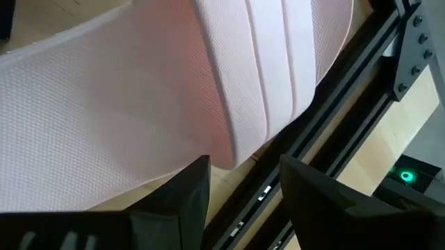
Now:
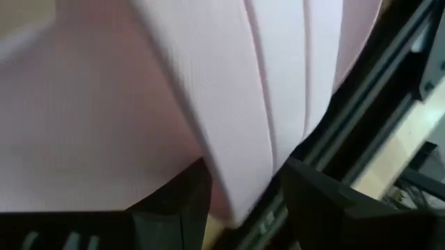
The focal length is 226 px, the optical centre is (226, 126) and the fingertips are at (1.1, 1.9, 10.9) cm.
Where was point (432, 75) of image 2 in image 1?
[404, 78]
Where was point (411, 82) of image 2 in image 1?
[386, 83]
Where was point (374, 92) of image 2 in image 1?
[354, 88]
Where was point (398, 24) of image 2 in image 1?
[370, 35]
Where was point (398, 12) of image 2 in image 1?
[371, 25]
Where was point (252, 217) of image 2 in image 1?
[250, 190]
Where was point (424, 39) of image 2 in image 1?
[394, 47]
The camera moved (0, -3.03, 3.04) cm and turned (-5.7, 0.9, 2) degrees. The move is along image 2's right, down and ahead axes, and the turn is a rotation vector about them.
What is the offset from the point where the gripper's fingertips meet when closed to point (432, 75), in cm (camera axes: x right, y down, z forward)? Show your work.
Match in image 1: (404, 78)
Lens distortion: small
Corrected for the turn = (404, 78) rotated by (5.7, -0.9, -2) degrees = (401, 48)
Parallax in x = 401 - 432 = -31 px
Pixels from centre = 401 - 226 = 175 px
Depth = (focal length · move right - pixels from centre · move ahead) / parallax = (226 · 0 - 175 · 3.04) / (-31) = (0 - 532) / (-31) = -532 / (-31) = 17.2 cm
Right of the camera ≈ 15.9 cm
Down from the camera ≈ -3.9 cm
Offset = (right, down, depth) - fingertips = (15.9, -3.9, 17.2) - (1.1, 1.9, 10.9) = (14.8, -5.8, 6.3) cm
Would the fingertips close on that exact spot? no
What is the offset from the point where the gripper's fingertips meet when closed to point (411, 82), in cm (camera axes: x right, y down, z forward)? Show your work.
Match in image 1: (386, 83)
Lens distortion: small
Corrected for the turn = (386, 83) rotated by (5.7, -0.9, -2) degrees = (383, 54)
Parallax in x = 383 - 411 = -28 px
Pixels from centre = 383 - 226 = 157 px
Depth = (focal length · move right - pixels from centre · move ahead) / parallax = (226 · 0 - 157 · 3.04) / (-28) = (0 - 477.28) / (-28) = -477.28 / (-28) = 17.0 cm
Right of the camera ≈ 14.1 cm
Down from the camera ≈ -3.4 cm
Offset = (right, down, depth) - fingertips = (14.1, -3.4, 17.0) - (1.1, 1.9, 10.9) = (13.0, -5.3, 6.1) cm
Would the fingertips close on that exact spot? no
